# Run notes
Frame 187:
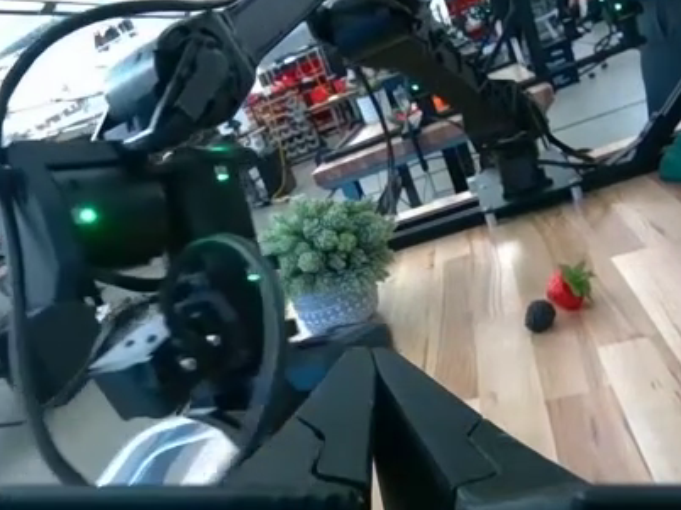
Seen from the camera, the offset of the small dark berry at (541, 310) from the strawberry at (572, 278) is 0.028 m to the left, 0.026 m down and 0.006 m back.
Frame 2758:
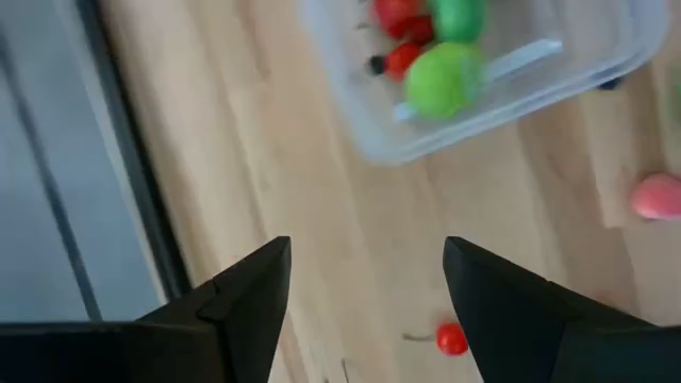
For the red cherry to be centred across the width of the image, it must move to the left.
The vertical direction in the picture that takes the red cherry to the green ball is up.
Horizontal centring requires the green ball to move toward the left.
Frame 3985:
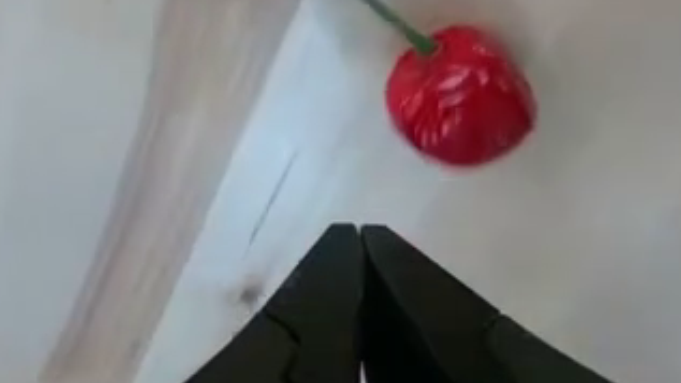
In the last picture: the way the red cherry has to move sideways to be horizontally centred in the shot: left.
